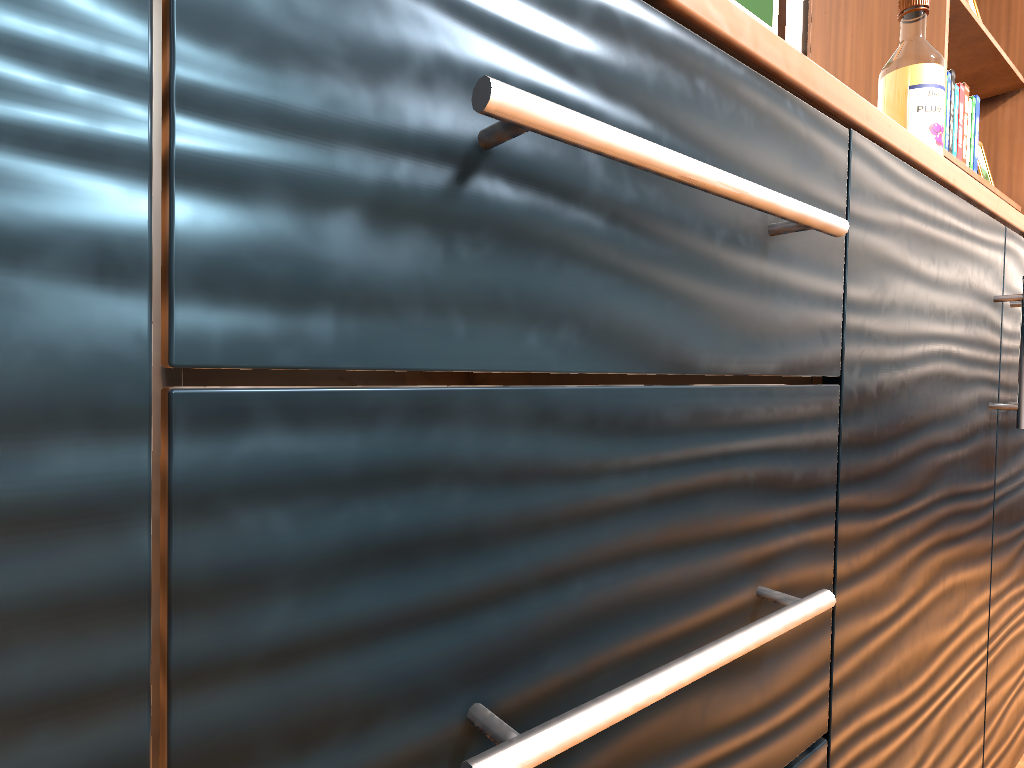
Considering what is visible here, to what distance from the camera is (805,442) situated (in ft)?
1.399

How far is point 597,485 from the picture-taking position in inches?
11.47

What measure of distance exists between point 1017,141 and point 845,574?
6.388 feet

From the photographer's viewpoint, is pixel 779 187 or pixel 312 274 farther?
pixel 779 187

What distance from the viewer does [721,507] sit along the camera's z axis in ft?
1.184

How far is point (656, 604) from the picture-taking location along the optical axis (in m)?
0.324

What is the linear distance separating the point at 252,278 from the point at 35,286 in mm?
54

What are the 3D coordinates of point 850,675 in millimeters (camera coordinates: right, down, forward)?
(280, 241, 490)

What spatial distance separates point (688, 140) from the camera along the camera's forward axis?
328mm

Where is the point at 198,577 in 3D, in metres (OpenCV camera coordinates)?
(-0.096, 0.059, 0.181)

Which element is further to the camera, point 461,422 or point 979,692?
point 979,692

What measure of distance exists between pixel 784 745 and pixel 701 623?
158 mm

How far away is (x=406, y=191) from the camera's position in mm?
221

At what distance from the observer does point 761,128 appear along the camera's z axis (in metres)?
0.375

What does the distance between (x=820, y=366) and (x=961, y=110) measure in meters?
1.452

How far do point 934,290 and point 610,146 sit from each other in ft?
1.692

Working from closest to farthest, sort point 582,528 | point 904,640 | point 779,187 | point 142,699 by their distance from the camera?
point 142,699
point 582,528
point 779,187
point 904,640

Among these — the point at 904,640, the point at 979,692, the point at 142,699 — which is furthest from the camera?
the point at 979,692

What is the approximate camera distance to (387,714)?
223mm

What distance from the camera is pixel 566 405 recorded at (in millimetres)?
276

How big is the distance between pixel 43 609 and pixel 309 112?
166 mm

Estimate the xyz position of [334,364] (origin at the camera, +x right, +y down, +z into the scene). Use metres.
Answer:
(-0.062, -0.007, 0.206)

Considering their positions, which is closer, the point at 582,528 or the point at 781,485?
the point at 582,528
